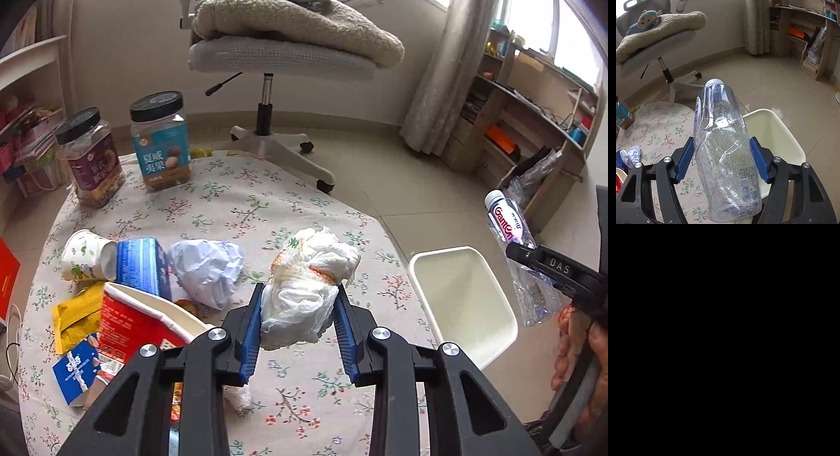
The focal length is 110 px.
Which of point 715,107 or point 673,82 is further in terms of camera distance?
point 673,82

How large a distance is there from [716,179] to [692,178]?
192mm

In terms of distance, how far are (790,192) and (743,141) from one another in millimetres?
518

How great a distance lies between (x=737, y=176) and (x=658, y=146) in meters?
0.315

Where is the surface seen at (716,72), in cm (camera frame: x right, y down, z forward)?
(-11.7, -41.2, 104.1)

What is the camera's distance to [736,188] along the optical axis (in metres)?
0.072

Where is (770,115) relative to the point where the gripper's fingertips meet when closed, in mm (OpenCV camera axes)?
(138, -25, 188)

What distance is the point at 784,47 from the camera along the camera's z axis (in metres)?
1.100

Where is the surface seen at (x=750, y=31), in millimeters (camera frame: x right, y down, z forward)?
(268, -910, 927)

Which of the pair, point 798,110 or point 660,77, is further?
point 660,77

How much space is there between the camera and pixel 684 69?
1165 mm

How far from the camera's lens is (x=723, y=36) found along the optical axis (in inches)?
42.84

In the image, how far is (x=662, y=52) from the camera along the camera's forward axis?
0.380 metres

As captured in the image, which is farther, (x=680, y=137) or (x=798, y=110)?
(x=798, y=110)

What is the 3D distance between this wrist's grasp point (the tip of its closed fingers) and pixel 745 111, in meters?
0.560

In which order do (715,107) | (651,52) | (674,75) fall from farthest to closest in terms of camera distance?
(674,75), (651,52), (715,107)

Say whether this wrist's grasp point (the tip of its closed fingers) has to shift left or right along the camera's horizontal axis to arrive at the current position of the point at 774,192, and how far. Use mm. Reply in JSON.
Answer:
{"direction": "right", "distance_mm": 33}

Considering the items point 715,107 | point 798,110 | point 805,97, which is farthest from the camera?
point 805,97

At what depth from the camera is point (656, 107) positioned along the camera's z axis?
0.417 metres

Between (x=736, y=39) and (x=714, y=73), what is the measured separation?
0.650 meters

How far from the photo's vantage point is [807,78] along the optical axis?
835 millimetres

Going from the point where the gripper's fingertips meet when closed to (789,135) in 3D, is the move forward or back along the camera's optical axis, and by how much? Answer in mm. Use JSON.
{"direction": "forward", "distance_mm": 125}

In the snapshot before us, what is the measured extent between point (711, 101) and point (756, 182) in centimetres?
9.8

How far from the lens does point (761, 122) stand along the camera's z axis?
0.344m

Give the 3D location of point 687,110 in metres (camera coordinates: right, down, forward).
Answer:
(-0.164, -0.007, 0.404)

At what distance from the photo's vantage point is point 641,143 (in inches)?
11.54

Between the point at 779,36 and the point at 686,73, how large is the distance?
1.250 m
